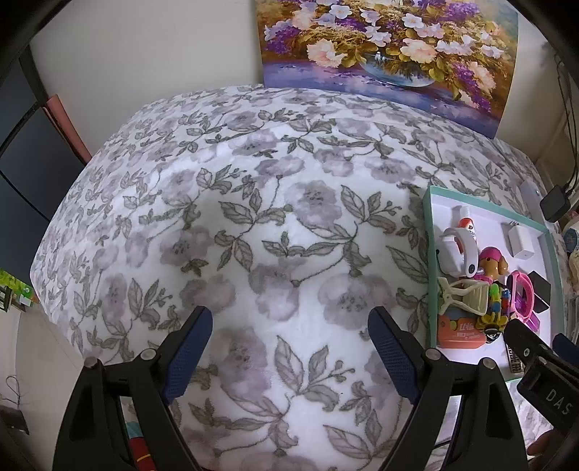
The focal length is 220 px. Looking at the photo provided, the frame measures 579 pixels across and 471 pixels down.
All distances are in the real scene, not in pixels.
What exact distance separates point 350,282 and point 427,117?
41.0 cm

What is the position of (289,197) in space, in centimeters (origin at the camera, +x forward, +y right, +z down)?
(27.0, 0.1, -6.4)

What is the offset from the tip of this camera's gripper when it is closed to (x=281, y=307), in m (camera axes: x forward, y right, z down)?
(0.080, -0.006, 0.021)

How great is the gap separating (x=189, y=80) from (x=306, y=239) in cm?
64.4

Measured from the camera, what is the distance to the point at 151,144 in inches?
15.20

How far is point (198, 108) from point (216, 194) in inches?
12.75

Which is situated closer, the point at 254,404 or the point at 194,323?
the point at 194,323

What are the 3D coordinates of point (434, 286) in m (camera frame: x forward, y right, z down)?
(0.177, 0.140, 0.036)

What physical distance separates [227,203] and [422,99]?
1.513 feet

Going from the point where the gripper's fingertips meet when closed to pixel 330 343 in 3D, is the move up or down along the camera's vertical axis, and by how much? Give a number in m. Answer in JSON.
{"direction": "down", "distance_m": 0.053}

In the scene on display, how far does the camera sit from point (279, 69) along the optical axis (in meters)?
0.392

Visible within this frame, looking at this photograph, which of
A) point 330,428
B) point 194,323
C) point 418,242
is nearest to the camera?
point 194,323

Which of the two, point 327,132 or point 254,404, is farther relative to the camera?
point 327,132

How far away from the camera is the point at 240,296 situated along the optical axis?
0.218 m

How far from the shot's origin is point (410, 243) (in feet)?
0.743

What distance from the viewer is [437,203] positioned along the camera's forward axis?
0.792 ft

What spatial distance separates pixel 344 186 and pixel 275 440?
0.296 metres

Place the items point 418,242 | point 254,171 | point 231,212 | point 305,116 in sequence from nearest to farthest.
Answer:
point 418,242
point 231,212
point 254,171
point 305,116

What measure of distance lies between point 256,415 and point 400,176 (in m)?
0.332

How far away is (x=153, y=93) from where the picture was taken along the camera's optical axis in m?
0.525

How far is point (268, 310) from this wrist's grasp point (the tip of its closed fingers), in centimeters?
8.5

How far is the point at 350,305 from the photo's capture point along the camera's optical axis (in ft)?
0.671

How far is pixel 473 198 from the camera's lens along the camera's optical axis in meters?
0.212

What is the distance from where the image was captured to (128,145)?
41.2cm

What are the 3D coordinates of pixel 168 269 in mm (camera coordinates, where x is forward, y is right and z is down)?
(240, -145, 24)

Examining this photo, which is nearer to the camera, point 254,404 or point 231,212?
point 254,404

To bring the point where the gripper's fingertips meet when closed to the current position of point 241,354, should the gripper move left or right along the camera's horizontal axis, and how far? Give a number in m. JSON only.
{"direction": "left", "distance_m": 0.045}
